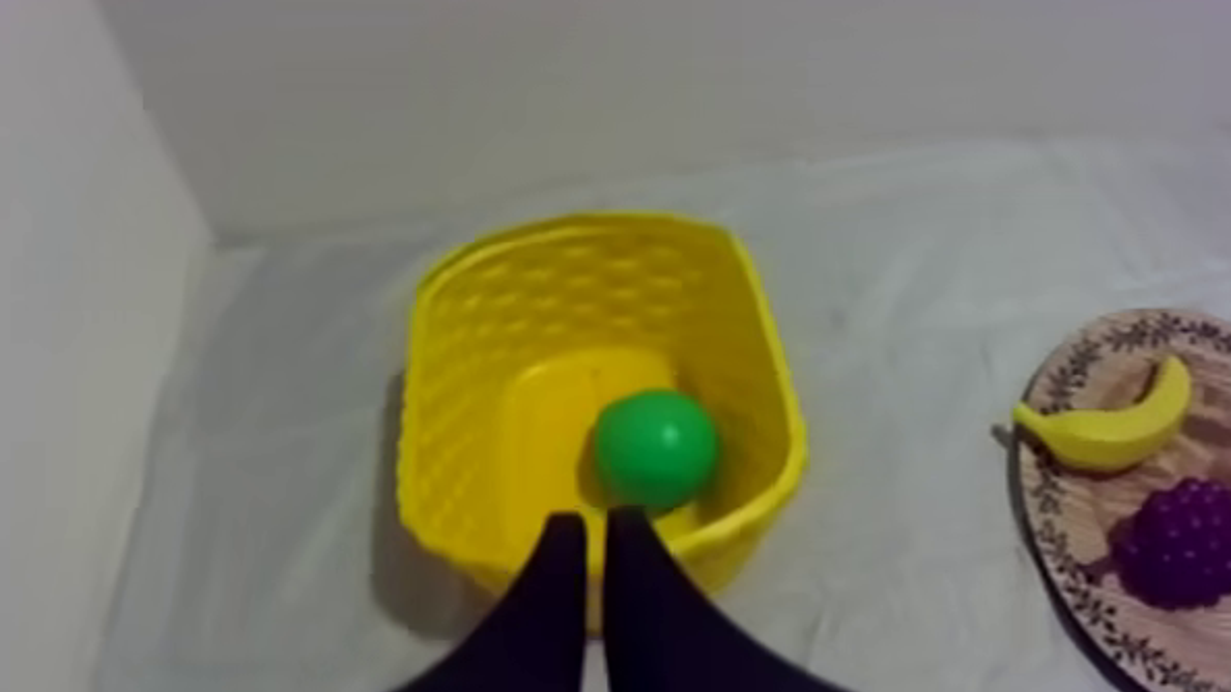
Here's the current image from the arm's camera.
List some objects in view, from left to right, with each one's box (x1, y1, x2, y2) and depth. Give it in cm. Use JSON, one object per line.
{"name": "yellow plastic basket", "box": [398, 213, 808, 628], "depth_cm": 52.9}
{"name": "green ball", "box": [593, 390, 719, 510], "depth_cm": 43.5}
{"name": "yellow toy banana", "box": [1013, 356, 1192, 472], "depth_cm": 40.9}

